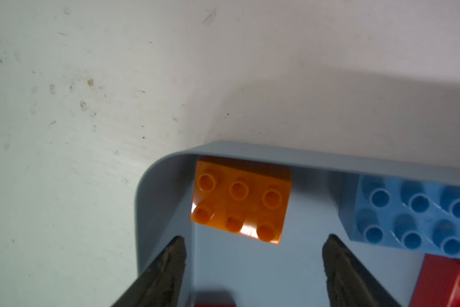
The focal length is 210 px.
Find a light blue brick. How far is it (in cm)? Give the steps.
Location: (430, 215)
Edge pixels: (422, 252), (433, 182)
Size in the image = sqrt((433 - 422)**2 + (252 - 182)**2) = 71 px
Physical size ~ 3.1 cm
Distance = focal length * physical size / size in the image = 210 * 3.1 / 71 = 9.2 cm
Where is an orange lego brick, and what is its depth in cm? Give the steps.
Location: (241, 202)
Edge pixels: (194, 188), (287, 207)
Size in the image = sqrt((287 - 194)**2 + (207 - 188)**2) = 95 px
Physical size ~ 4.6 cm
Distance = focal length * physical size / size in the image = 210 * 4.6 / 95 = 10.2 cm
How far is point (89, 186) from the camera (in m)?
0.14
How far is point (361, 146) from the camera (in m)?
0.11
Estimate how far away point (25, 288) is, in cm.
16.6
